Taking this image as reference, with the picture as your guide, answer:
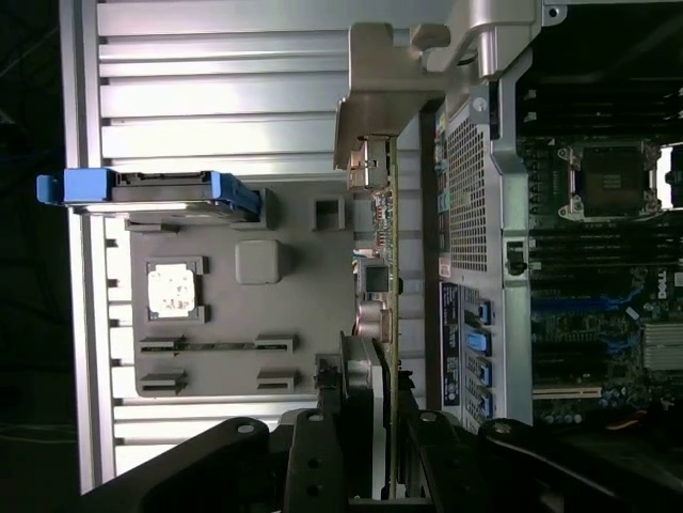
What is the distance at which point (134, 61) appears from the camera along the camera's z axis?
0.417 meters

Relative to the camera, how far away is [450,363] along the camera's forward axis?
1.319ft

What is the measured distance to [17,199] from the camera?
4.253 feet

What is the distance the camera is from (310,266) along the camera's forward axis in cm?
41.5

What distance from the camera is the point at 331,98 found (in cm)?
41.5

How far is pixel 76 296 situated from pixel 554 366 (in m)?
0.475

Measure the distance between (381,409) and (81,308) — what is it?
401 mm

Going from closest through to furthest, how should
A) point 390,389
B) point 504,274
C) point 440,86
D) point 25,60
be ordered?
point 440,86 → point 390,389 → point 504,274 → point 25,60

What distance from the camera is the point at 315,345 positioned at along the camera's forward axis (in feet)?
1.370

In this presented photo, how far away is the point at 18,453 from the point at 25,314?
1.467 ft

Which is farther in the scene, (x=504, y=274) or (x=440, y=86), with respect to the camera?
(x=504, y=274)

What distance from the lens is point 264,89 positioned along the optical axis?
415 millimetres

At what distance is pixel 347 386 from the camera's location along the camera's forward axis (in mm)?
127

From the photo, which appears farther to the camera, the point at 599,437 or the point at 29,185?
the point at 29,185

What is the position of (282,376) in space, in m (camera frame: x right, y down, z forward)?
(-0.055, 0.109, 0.397)

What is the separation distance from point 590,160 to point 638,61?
8.7cm

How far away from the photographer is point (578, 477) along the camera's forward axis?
82 mm

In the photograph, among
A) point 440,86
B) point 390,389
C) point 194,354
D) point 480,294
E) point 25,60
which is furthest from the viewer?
point 25,60

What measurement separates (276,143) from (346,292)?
0.162 metres

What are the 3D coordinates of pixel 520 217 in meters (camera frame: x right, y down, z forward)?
(0.106, -0.026, 0.247)

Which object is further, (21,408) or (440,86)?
(21,408)

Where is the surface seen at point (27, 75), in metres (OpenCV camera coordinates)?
(-0.969, -0.576, 1.284)

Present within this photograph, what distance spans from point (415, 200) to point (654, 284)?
243 millimetres
